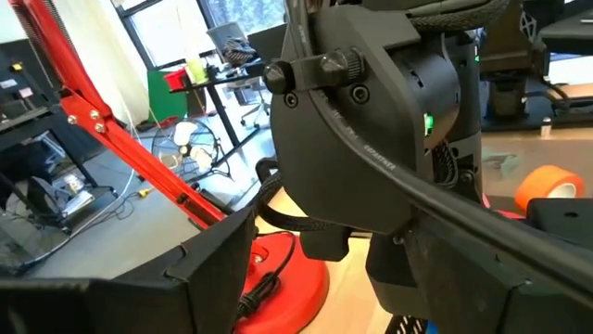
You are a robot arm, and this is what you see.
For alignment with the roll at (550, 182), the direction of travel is right.
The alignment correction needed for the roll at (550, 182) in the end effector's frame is 24.4 centimeters right and 5.9 centimeters down.
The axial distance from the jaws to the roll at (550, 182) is 18.3 centimeters.
